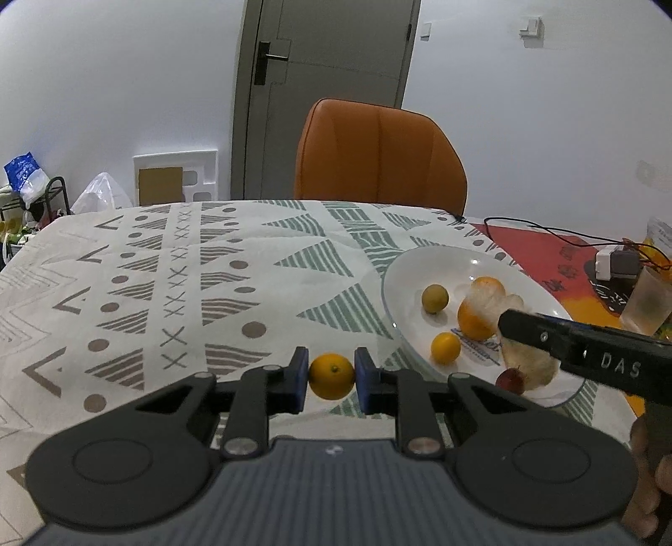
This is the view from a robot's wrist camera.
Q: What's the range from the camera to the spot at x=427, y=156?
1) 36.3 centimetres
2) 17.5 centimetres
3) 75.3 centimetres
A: 3)
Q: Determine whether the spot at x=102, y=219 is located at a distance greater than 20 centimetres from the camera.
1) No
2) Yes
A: 2)
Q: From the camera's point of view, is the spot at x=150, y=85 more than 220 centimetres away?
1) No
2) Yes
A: 1)
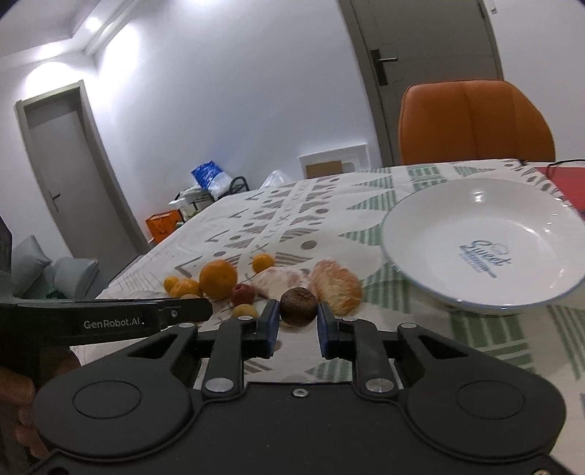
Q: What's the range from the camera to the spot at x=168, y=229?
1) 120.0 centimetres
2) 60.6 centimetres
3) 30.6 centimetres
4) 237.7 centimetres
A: 4)
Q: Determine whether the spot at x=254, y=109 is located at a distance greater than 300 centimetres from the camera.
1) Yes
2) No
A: 2)
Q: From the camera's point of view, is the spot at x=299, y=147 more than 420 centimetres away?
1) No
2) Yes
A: 1)
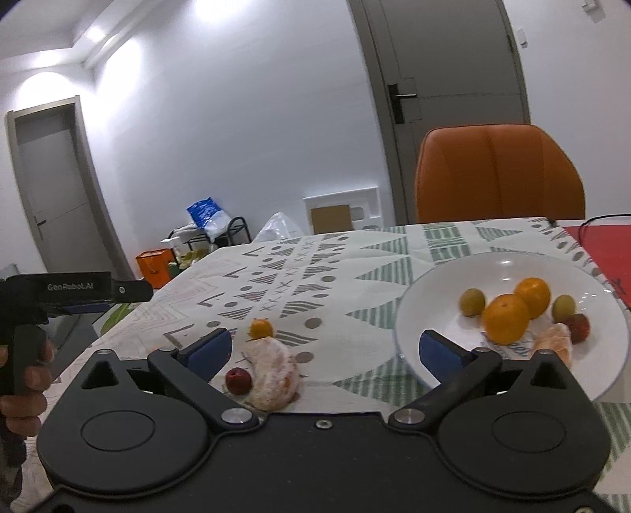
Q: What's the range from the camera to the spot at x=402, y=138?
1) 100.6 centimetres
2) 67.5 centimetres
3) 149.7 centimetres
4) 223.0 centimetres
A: 3)
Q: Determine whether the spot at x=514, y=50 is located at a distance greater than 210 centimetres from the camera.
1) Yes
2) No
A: 2)
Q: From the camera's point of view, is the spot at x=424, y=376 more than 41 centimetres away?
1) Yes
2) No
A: 2)
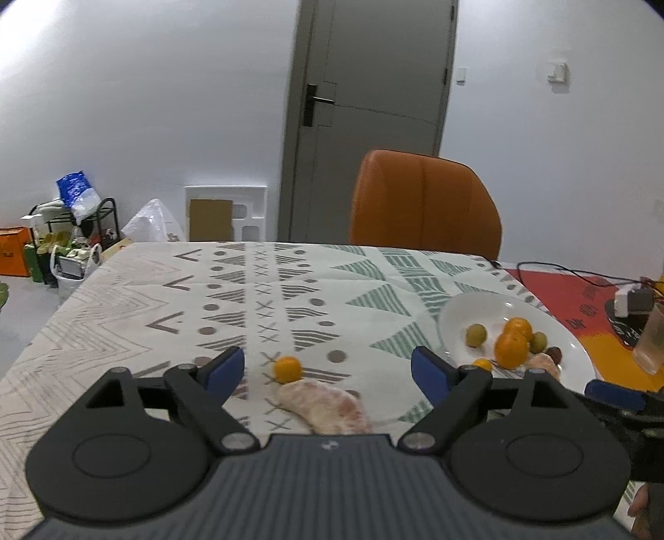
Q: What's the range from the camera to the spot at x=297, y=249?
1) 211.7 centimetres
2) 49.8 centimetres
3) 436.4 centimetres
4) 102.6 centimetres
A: 2)
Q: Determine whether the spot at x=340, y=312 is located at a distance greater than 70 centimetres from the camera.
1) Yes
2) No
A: 2)
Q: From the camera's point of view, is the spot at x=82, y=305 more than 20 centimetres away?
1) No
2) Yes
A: 2)
